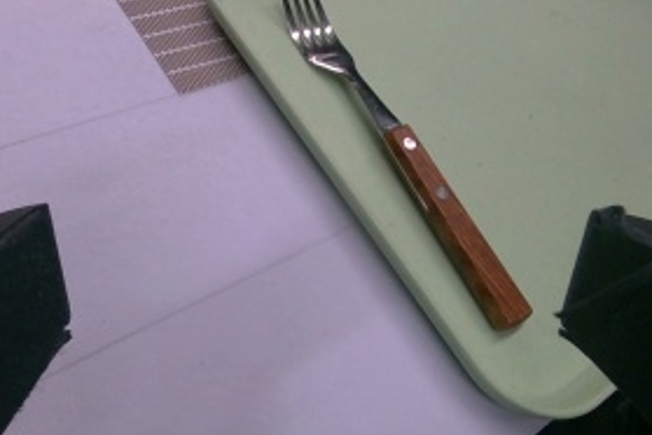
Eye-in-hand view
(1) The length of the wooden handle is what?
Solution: 9.8 cm
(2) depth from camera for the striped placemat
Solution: 24.1 cm
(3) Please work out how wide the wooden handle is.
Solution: 1.6 cm
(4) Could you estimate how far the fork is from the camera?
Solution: 20.0 cm
